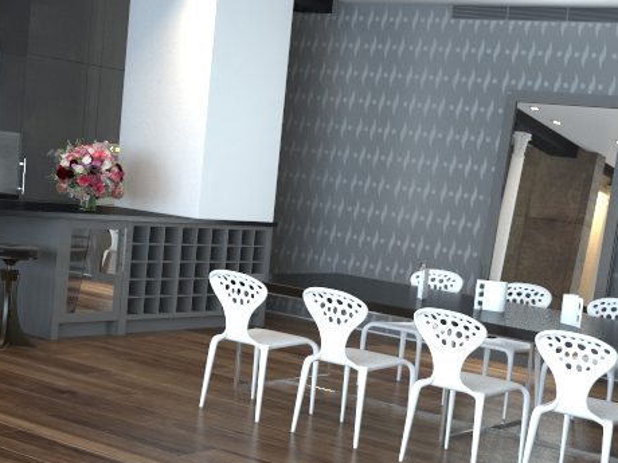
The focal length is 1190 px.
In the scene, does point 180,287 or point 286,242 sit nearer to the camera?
point 180,287

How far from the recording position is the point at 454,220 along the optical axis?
10.5 meters

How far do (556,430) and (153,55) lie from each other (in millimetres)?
4892

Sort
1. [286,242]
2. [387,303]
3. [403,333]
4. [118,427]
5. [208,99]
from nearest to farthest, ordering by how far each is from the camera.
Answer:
[118,427]
[387,303]
[403,333]
[208,99]
[286,242]

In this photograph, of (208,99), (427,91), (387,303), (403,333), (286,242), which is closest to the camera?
(387,303)

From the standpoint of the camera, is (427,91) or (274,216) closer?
(427,91)

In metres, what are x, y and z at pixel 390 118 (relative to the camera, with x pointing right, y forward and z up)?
(0.74, 10.93, 1.02)

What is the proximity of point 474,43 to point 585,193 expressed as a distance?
174cm

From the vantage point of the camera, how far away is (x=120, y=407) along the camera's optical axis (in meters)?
6.82

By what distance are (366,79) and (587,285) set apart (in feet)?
9.82

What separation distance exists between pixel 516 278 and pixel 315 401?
303cm

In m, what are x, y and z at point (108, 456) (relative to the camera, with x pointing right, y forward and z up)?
(-0.95, 5.70, -1.07)

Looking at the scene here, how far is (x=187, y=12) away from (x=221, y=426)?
4.48 metres

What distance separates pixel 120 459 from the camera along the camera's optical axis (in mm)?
5671

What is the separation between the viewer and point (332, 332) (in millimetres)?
6410

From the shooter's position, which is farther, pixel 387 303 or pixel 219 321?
pixel 219 321

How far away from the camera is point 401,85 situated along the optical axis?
1086 cm

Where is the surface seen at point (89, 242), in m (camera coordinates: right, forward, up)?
(-1.62, 9.11, -0.09)

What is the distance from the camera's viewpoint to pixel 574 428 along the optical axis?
7.35 m

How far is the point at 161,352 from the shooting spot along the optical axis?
28.9 ft

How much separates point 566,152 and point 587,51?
0.83m

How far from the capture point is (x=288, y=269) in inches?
459

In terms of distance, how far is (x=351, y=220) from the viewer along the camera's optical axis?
11.2m
